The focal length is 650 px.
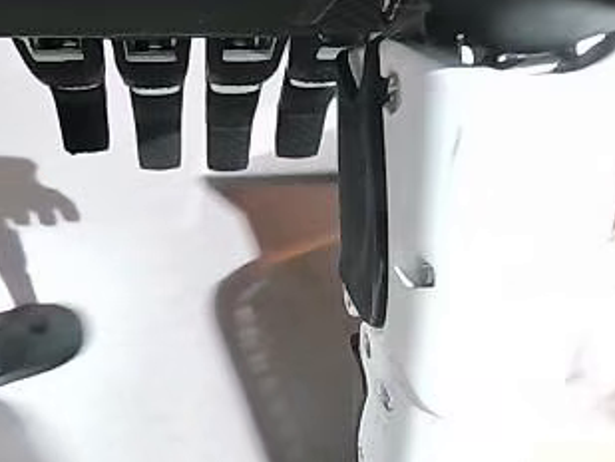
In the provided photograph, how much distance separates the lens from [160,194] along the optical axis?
2.044ft

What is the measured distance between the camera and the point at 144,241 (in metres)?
0.61

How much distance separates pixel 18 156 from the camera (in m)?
0.56

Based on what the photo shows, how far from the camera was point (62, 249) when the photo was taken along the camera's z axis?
57.7 centimetres

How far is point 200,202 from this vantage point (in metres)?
0.64
